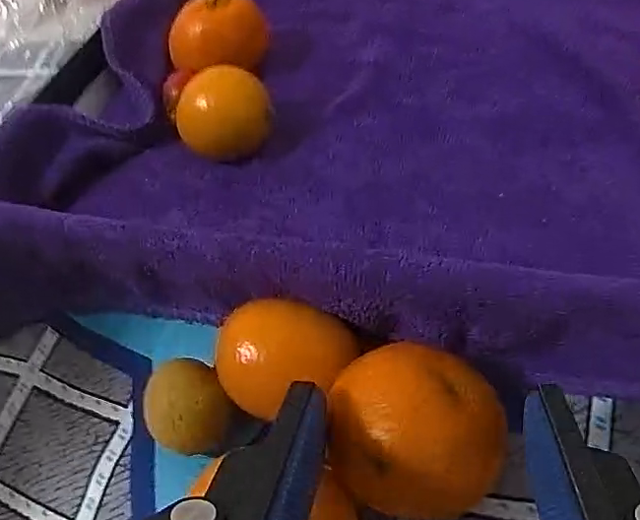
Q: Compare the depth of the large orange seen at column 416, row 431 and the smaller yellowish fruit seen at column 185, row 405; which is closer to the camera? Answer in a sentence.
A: The large orange is the nearer one.
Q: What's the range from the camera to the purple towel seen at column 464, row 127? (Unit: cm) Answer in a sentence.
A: That's 21 cm.
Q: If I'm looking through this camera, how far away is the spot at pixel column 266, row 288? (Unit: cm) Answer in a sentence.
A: I'd estimate 15 cm.
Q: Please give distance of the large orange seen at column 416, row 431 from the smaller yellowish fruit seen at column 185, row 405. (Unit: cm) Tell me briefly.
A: 6 cm or so.
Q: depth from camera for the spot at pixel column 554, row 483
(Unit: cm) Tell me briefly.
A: Maybe 9 cm.
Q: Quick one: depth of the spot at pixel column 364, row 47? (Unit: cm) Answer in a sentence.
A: The depth is 25 cm.
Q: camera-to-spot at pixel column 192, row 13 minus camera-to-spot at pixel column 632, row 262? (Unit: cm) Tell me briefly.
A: 8 cm behind.
